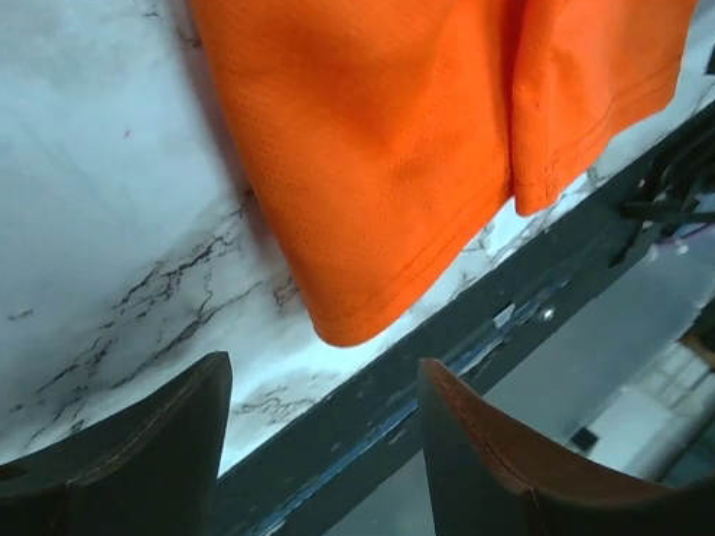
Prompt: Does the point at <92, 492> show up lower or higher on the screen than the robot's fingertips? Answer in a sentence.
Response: In the image, the point at <92, 492> appears lower than the robot's fingertips.

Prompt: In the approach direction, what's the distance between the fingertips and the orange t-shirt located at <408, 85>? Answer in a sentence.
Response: The remaining forward travel before the fingers are even with the orange t-shirt located at <408, 85> is 1.6 in.

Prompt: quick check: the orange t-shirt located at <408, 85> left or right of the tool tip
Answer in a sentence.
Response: To line up with the orange t-shirt located at <408, 85>, the gripper must shift right.

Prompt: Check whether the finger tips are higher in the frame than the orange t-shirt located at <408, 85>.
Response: No.

